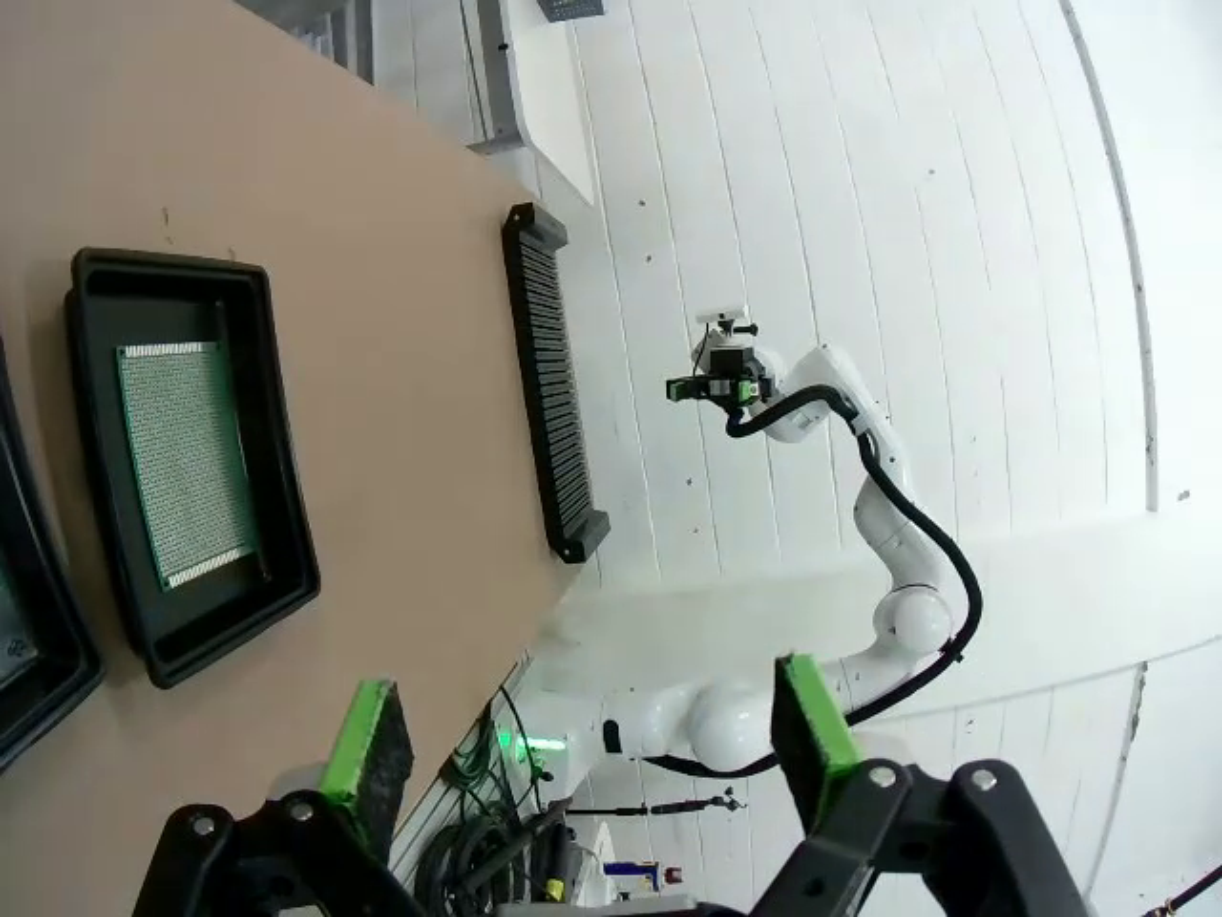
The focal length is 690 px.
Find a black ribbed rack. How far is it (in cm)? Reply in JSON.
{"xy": [531, 234], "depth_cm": 88.0}
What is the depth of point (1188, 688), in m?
1.81
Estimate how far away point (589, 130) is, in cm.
199.7
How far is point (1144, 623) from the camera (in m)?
1.80
